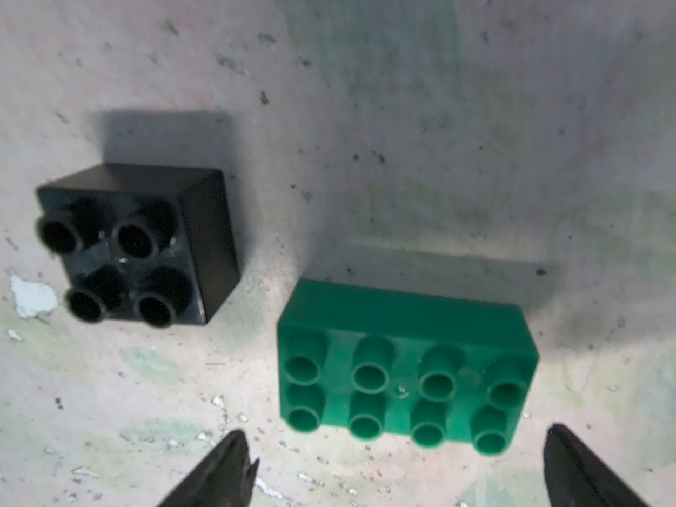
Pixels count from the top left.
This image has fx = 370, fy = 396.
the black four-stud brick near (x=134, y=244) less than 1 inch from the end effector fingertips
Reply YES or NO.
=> NO
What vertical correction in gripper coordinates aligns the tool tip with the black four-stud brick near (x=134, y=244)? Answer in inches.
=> Up 2.0 inches
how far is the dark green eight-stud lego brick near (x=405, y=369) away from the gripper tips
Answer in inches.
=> About 0.8 inches
